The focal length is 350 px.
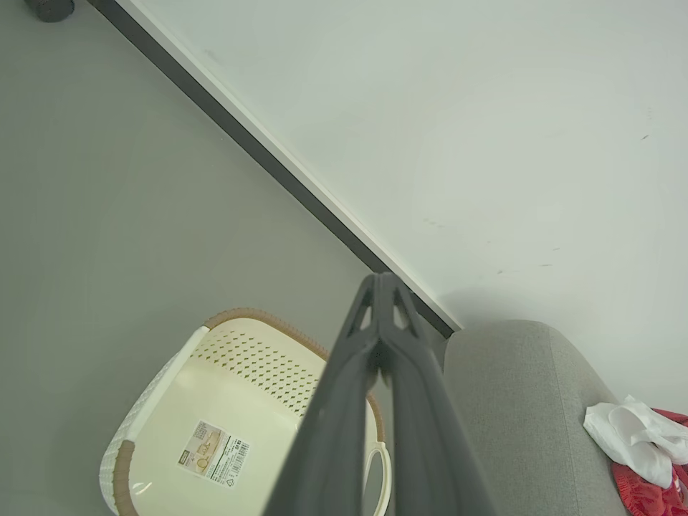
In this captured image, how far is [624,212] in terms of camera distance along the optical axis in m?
0.604

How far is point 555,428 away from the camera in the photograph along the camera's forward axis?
510 mm

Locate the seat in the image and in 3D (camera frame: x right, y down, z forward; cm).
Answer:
[527, 401], at (31.8, 24.9, 55.8)

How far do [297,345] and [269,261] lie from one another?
24.5 cm

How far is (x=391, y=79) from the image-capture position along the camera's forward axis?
0.578m

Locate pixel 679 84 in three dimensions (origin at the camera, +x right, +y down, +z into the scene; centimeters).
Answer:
(50.1, -26.4, 46.3)

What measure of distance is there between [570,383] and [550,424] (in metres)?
0.099

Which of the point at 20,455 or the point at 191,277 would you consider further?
the point at 191,277

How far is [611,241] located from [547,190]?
18.7cm

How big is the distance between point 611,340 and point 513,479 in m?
0.553

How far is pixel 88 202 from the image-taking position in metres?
0.499

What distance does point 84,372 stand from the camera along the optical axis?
1.358 ft

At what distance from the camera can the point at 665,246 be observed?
621mm

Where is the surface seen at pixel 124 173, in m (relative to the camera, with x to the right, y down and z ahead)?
(-0.328, -0.127, 0.554)

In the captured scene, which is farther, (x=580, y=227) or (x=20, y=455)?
(x=580, y=227)

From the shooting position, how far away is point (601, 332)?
31.58 inches

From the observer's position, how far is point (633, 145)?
532 millimetres

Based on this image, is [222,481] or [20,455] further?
[222,481]
